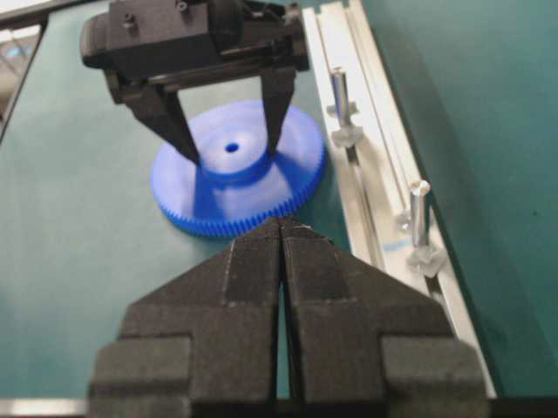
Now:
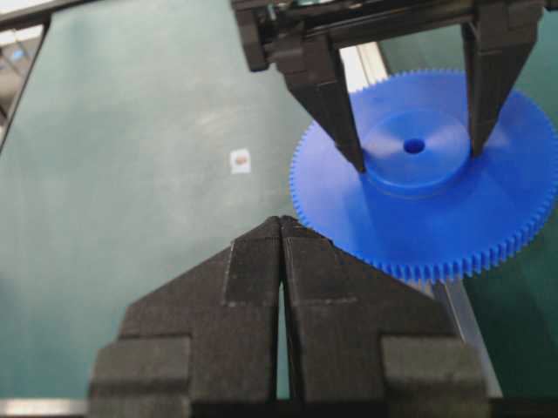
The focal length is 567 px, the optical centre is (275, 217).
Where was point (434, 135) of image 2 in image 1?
moved
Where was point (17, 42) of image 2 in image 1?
[14, 40]
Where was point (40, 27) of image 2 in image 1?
[37, 26]
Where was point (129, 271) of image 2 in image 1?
[125, 279]
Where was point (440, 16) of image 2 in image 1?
moved
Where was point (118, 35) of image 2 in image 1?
hidden
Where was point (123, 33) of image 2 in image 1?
hidden
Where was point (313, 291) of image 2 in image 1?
on the gripper
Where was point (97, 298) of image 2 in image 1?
[92, 307]
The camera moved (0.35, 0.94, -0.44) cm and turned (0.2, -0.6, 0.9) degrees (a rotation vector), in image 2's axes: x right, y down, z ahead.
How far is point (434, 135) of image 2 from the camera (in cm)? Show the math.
Match in image 1: it moved, so can't triangulate
Depth ~ 26.8 cm
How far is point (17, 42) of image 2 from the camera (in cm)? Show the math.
Match in image 1: (14, 40)
Lens distortion: small
Without the rotation = (14, 40) rotated by (-0.2, 0.6, -0.9) degrees = (19, 47)
Shift in y = 47 - 42 = 5 px, too small to triangulate
Depth ~ 71.8 cm
